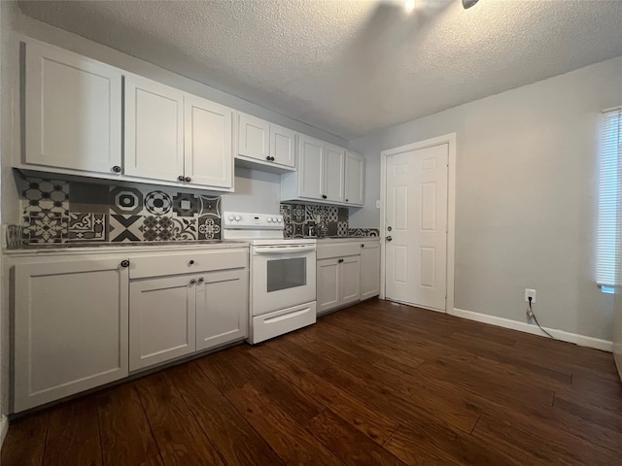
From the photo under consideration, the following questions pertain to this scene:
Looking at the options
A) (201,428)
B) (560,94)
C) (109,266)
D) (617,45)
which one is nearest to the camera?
(201,428)

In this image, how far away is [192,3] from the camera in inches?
57.6

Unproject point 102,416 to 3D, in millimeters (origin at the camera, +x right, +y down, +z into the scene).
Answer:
(-1037, 917, 1185)

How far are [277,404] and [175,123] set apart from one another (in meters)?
2.02

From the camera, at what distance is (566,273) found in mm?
2039

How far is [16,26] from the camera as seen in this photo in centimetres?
143

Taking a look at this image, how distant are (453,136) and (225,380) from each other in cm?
315

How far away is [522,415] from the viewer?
1206 millimetres

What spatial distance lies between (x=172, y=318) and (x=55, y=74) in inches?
63.0

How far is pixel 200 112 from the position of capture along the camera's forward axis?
1.94 meters

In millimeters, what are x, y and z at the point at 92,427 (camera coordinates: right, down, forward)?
(-1023, 914, 1116)

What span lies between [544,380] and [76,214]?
130 inches

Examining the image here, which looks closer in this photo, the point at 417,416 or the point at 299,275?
the point at 417,416

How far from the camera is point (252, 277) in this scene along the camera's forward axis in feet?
6.42

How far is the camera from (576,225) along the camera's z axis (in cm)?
200

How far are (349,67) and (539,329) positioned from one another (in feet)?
9.40

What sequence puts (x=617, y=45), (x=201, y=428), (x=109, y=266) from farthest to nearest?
(x=617, y=45), (x=109, y=266), (x=201, y=428)

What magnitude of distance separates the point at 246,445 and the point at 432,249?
2.62m

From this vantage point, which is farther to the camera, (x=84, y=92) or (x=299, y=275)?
(x=299, y=275)

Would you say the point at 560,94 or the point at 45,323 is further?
the point at 560,94

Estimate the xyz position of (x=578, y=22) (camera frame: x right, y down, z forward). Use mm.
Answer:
(1733, -1362, 1541)

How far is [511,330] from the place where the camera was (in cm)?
226

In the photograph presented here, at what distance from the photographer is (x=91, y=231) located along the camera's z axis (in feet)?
5.65
